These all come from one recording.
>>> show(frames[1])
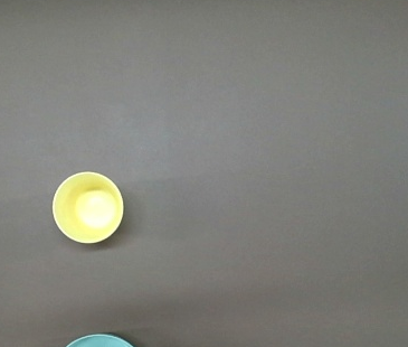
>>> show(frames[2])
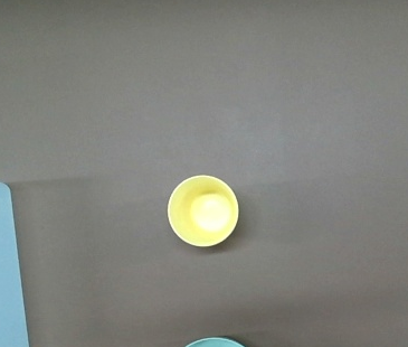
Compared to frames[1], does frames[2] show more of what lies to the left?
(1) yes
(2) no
1
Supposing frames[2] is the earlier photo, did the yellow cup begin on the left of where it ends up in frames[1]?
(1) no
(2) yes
1
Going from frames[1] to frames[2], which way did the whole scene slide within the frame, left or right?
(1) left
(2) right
2
